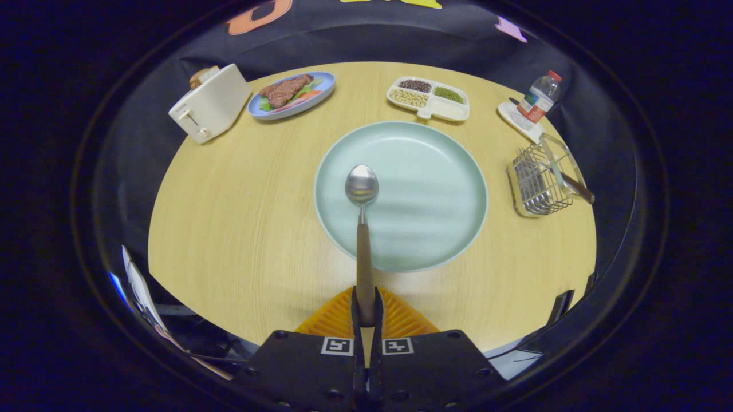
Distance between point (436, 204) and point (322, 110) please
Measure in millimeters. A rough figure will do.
282 millimeters
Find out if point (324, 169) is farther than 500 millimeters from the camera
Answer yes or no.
no
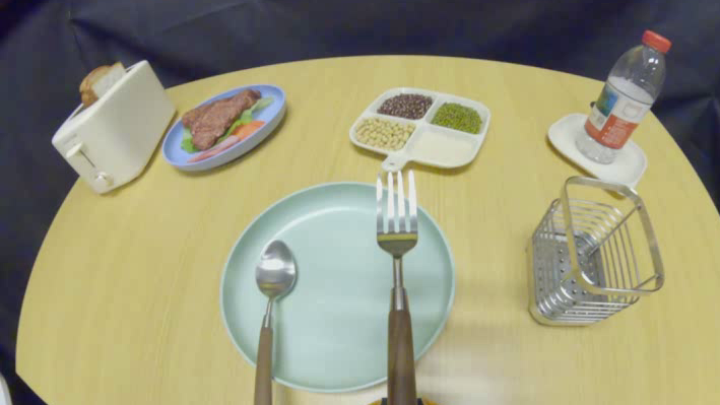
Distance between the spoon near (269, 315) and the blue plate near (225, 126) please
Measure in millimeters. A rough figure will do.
340 millimeters
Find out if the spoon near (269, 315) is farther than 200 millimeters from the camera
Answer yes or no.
yes
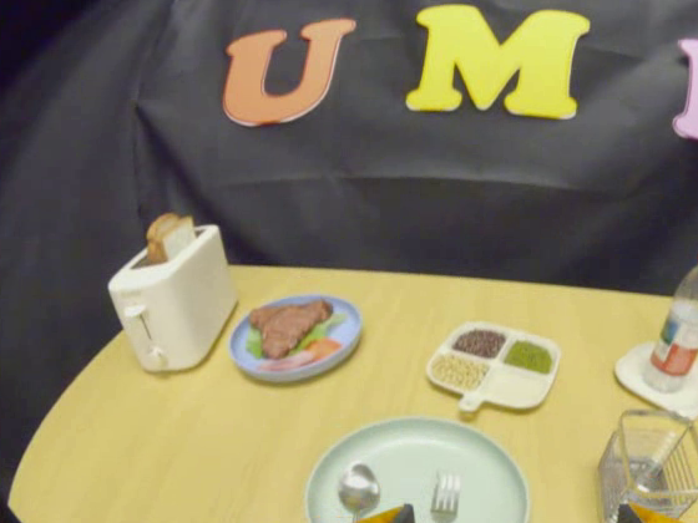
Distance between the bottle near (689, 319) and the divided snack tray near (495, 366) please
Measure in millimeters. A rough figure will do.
256 millimeters
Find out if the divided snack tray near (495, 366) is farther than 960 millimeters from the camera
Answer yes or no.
no
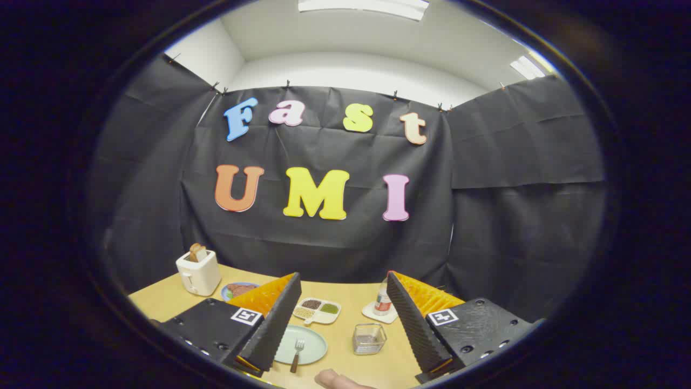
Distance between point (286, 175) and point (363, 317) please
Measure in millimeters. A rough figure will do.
870 millimeters
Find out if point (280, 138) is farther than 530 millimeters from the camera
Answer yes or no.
yes
